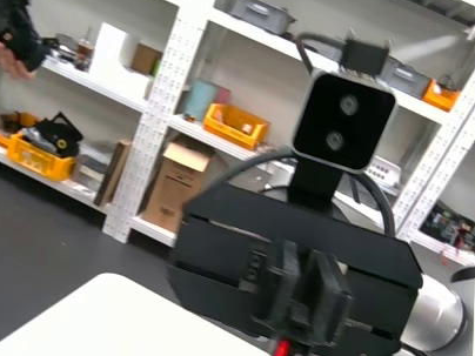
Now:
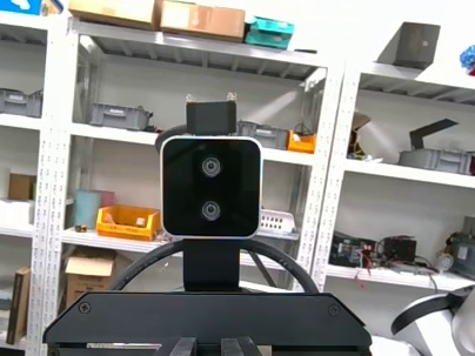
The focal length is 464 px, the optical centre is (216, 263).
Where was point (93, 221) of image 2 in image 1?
[202, 114]
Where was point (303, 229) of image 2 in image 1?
[406, 188]
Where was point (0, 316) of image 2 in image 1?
[94, 177]
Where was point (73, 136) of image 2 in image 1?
[209, 22]
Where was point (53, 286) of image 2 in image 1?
[148, 164]
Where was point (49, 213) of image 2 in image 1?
[165, 94]
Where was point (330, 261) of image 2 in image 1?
[422, 228]
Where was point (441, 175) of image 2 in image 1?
out of view
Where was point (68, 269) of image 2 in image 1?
[166, 153]
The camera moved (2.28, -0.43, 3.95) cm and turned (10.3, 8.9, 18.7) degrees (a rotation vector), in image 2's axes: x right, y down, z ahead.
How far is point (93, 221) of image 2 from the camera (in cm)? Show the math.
In image 1: (202, 114)
Lens distortion: small
With the camera's turn undone = (202, 114) rotated by (-10.3, -8.9, -18.7) degrees = (99, 222)
Parallax in x = 99 - 93 = 6 px, too small to triangulate
Depth ≈ 254.5 cm
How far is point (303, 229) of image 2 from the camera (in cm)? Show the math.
In image 1: (406, 188)
Lens distortion: small
With the camera's turn undone = (406, 188) rotated by (-10.3, -8.9, -18.7) degrees = (306, 230)
Parallax in x = 306 - 303 = 3 px, too small to triangulate
Depth ≈ 246.0 cm
